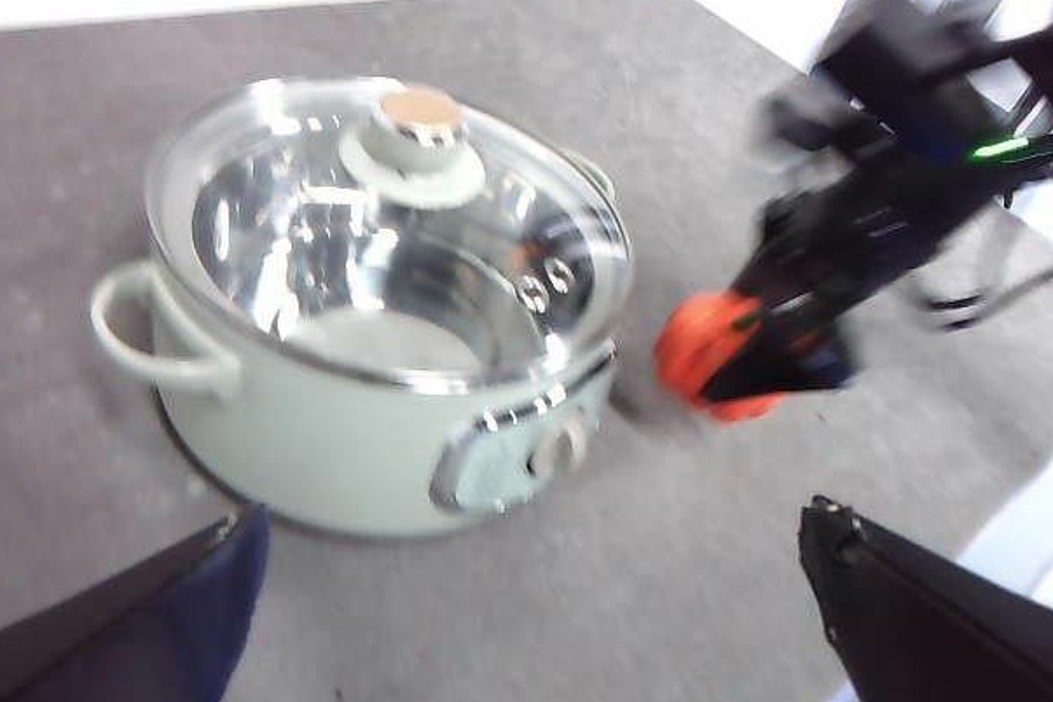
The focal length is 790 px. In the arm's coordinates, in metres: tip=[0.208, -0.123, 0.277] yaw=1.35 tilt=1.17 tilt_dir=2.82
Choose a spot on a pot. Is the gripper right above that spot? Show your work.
Pot: at (378, 400)
Going straight down, the gripper lands: below the picture
Error right in the picture ≈ -0.037 m
Error up in the picture ≈ 0.154 m
Picture right, in the arm's axes = (cos(yaw), sin(yaw)) = (cos(1.35), sin(1.35)) = (0.219, 0.976)
Picture up, in the arm's axes = (-sin(yaw), cos(yaw)) = (-0.976, 0.219)
Move = error right × picture right + error up × picture up = -0.037 × (0.219, 0.976) + 0.154 × (-0.976, 0.219) = (-0.158, -0.002) m
Goal = tip + move = (0.208, -0.123) + (-0.158, -0.002) = (0.050, -0.125) m
Distance to move = √((-0.158)² + (-0.002)²) = 0.158 m
Lined up (within 0.02 m)? 0.158 ≥ 0.02, so no
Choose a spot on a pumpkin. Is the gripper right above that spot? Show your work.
Pumpkin: at (718, 353)
Going straight down, the gripper lands: below the picture
Error right in the picture ≈ 0.149 m
Error up in the picture ≈ 0.260 m
Picture right, in the arm's axes = (cos(yaw), sin(yaw)) = (cos(1.35), sin(1.35)) = (0.219, 0.976)
Picture up, in the arm's axes = (-sin(yaw), cos(yaw)) = (-0.976, 0.219)
Move = error right × picture right + error up × picture up = 0.149 × (0.219, 0.976) + 0.260 × (-0.976, 0.219) = (-0.221, 0.202) m
Goal = tip + move = (0.208, -0.123) + (-0.221, 0.202) = (-0.013, 0.079) m
Distance to move = √((-0.221)² + 0.202²) = 0.299 m
Lined up (within 0.02 m)? 0.299 ≥ 0.02, so no
